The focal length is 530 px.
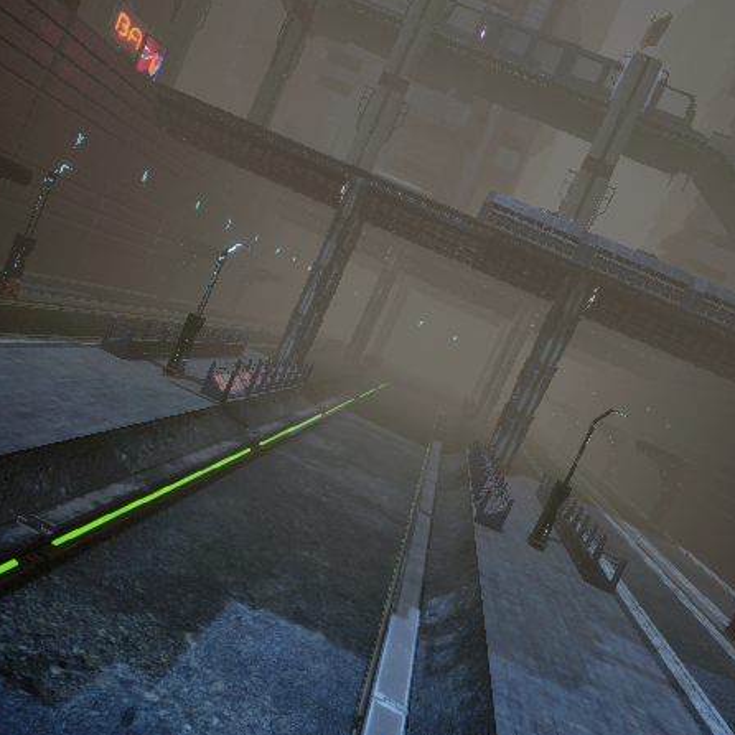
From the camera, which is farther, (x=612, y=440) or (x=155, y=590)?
(x=612, y=440)

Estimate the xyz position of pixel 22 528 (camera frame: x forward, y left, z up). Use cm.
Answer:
(922, 567, -266)

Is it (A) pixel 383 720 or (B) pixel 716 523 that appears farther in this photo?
(B) pixel 716 523

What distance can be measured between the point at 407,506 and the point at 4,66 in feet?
79.8

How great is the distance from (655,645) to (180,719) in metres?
12.9

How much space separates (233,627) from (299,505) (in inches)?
261

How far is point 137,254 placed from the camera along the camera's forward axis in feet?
118

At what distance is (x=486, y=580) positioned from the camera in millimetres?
13913

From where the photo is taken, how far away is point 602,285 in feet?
89.3

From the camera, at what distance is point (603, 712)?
10009mm

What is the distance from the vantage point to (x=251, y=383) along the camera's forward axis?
72.5ft

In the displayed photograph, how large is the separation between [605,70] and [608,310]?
2301 cm

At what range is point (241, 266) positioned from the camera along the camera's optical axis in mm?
50630

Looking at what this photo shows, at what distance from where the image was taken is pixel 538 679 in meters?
10.2

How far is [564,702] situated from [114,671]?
7880 mm

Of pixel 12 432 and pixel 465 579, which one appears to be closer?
pixel 12 432

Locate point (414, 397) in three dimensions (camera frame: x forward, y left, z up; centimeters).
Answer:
(5623, -520, -325)

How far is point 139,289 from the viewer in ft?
125

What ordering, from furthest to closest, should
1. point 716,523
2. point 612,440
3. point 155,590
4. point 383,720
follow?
1. point 612,440
2. point 716,523
3. point 155,590
4. point 383,720

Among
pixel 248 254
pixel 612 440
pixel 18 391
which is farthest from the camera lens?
pixel 248 254

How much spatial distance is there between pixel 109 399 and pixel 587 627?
14528mm

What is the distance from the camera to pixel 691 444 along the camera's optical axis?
3560 centimetres

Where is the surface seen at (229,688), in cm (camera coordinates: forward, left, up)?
(860, 215, -509)
